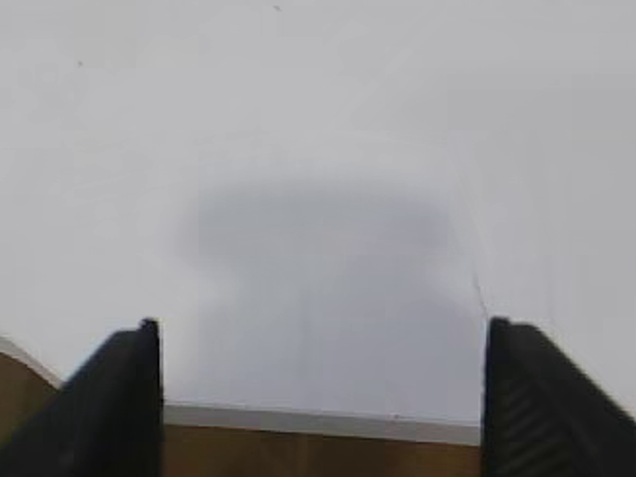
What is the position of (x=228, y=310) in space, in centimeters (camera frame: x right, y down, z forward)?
(-3.3, 2.7, 35.8)

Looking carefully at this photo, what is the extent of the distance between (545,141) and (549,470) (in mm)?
324

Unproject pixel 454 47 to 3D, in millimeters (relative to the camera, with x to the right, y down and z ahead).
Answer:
(62, -87, 432)

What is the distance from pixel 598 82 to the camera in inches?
16.60

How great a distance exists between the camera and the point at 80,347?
350 mm

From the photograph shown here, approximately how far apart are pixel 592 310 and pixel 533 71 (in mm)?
121

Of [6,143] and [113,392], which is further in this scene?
[6,143]

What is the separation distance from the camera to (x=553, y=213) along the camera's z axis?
0.384 m

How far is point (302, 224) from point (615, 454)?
295mm

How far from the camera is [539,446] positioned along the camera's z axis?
0.318ft

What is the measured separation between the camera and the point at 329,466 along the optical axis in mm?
1255

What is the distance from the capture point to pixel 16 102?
410 mm

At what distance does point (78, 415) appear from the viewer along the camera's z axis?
0.309 ft

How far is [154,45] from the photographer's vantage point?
43.0cm

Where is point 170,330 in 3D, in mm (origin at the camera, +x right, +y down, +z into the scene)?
(-54, 34, 354)

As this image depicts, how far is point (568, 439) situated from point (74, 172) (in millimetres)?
329

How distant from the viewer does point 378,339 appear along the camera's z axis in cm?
35.3

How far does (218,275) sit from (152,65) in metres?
0.114

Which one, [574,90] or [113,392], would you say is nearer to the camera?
[113,392]

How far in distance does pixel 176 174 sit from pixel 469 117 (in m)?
0.128
